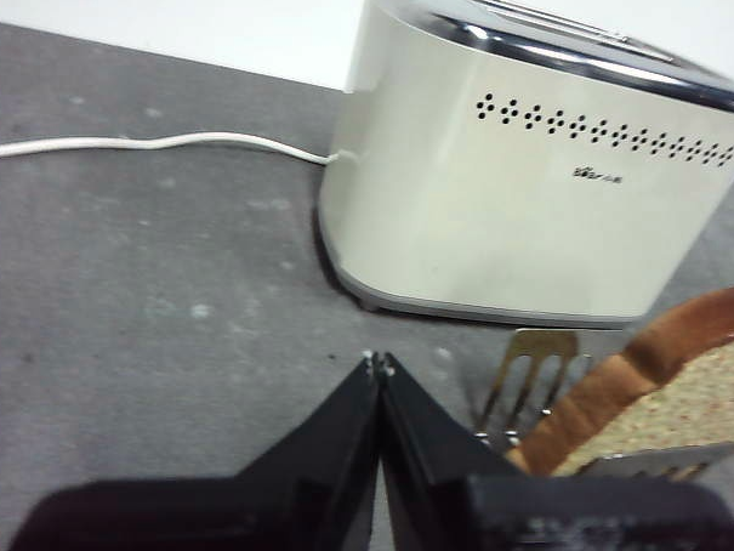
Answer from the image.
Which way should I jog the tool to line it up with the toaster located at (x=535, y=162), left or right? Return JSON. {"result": "right"}
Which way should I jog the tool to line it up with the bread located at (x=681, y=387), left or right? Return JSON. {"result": "right"}
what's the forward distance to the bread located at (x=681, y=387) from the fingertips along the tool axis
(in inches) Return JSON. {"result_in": 2.0}
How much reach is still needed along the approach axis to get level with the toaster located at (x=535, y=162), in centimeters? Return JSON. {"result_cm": 18.9}
